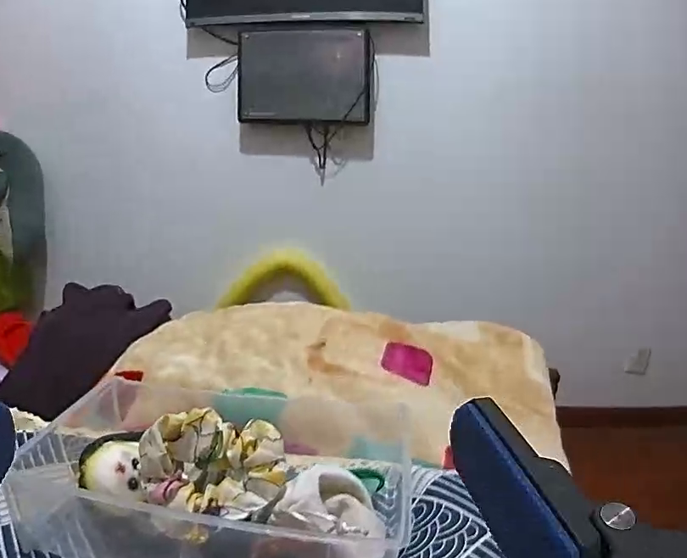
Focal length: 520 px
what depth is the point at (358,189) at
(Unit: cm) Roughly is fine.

About 159 cm

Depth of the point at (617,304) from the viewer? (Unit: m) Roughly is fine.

About 1.61 m

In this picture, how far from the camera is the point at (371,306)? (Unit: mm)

About 1679 mm

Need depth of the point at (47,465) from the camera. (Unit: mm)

About 311 mm

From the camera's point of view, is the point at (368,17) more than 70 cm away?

Yes

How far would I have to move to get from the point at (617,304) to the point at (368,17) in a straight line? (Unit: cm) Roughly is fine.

About 121 cm

